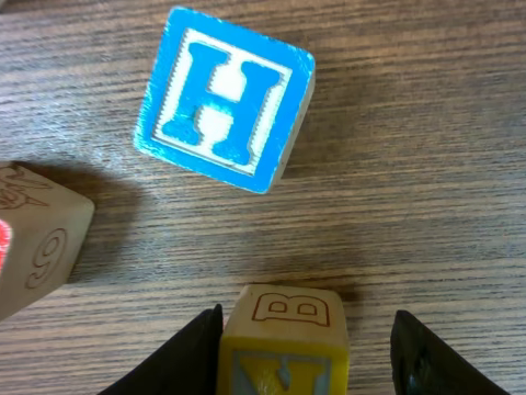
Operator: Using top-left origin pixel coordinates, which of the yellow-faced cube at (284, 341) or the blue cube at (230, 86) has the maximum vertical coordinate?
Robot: The yellow-faced cube.
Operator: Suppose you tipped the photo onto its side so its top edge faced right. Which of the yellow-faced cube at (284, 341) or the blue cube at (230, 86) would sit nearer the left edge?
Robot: The yellow-faced cube.
